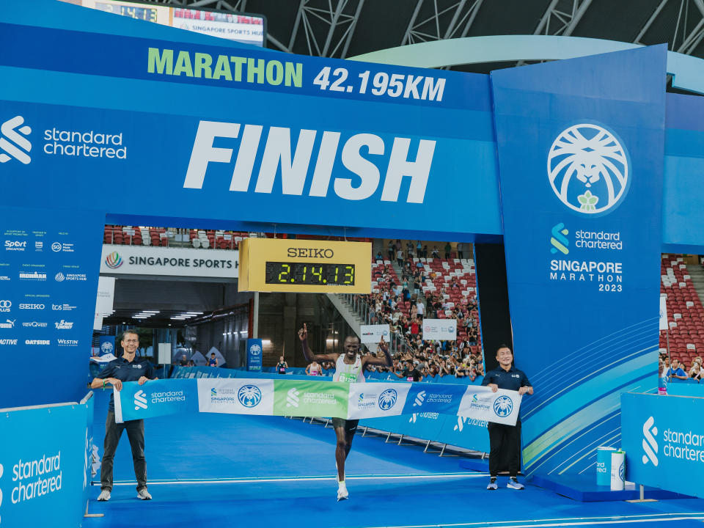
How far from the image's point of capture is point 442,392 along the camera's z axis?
31.2ft

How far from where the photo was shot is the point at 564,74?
1033cm

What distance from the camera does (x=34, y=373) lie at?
8188mm

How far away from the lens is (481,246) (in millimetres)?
10984

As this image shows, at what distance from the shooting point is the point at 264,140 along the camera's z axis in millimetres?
9320

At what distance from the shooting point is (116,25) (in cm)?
894

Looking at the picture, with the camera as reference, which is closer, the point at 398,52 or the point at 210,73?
the point at 210,73

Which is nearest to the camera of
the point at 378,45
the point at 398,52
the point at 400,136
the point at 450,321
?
the point at 400,136

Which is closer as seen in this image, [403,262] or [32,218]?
[32,218]

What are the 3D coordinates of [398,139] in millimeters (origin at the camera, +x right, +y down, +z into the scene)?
(625, -1669, 9789)

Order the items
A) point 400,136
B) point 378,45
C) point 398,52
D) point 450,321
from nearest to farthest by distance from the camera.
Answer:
point 400,136, point 450,321, point 398,52, point 378,45

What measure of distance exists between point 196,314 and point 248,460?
104ft

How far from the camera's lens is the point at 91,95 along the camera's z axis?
8758mm

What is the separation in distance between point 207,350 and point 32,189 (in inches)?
1644

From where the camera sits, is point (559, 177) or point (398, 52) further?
point (398, 52)

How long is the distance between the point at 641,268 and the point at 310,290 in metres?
4.79

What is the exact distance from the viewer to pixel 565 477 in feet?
31.5

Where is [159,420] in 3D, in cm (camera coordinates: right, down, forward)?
(-513, 417, 1944)

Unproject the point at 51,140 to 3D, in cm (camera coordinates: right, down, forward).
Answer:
(-355, -146, 861)

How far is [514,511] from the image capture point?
312 inches

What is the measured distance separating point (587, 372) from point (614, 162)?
9.88 feet

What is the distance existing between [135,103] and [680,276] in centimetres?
2989

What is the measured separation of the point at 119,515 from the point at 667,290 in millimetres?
28813
